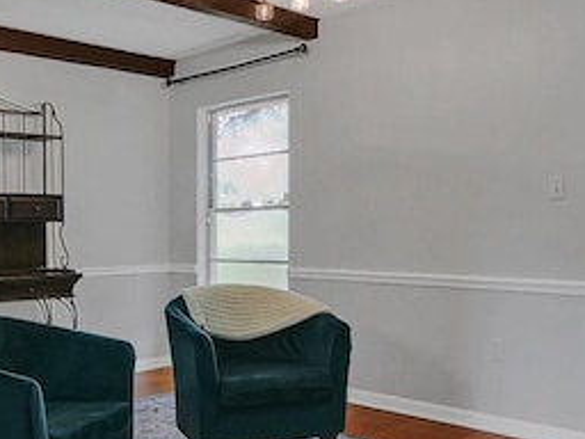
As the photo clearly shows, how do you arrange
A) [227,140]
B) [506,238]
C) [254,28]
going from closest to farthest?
[506,238], [254,28], [227,140]

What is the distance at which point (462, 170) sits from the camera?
4071mm

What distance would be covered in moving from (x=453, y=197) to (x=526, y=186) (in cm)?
42

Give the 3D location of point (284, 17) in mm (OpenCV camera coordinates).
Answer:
(-65, -1278, 4558)

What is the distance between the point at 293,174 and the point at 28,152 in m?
1.89

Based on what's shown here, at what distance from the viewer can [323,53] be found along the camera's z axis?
473 cm

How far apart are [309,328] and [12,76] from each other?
284 cm

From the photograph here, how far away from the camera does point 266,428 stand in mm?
3206

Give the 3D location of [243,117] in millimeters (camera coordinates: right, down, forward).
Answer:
(-389, -770, 5420)

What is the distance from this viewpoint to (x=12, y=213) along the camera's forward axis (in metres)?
4.42

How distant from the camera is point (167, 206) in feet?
19.3

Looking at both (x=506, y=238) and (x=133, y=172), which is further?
(x=133, y=172)

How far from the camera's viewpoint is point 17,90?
4861 mm

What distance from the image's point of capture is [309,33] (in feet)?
15.4

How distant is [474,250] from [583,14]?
1.30 metres

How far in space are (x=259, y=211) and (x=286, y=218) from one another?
0.29m

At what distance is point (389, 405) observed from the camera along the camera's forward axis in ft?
14.3

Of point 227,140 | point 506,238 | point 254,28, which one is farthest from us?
point 227,140

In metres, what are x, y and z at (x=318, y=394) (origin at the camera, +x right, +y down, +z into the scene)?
(0.11, 0.81, 3.30)

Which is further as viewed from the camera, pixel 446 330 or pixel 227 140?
pixel 227 140

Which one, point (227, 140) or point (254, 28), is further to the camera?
point (227, 140)

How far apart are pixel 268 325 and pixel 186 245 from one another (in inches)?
89.1

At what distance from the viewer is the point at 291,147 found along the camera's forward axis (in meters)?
4.92
